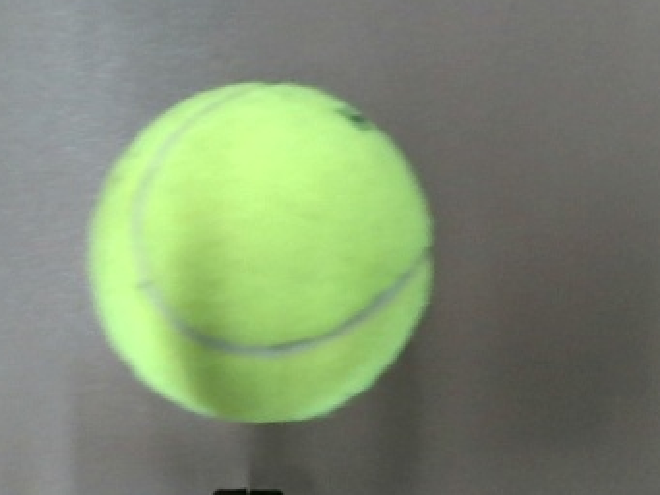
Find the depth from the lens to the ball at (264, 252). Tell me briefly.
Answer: 4.8 in from the camera.
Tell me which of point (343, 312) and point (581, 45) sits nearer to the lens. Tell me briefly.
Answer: That would be point (343, 312).
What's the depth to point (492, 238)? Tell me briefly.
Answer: The depth is 7.0 in.
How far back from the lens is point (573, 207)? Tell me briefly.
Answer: Somewhere near 7.1 in.
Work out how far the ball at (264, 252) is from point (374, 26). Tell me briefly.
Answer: The distance is about 3.0 in.
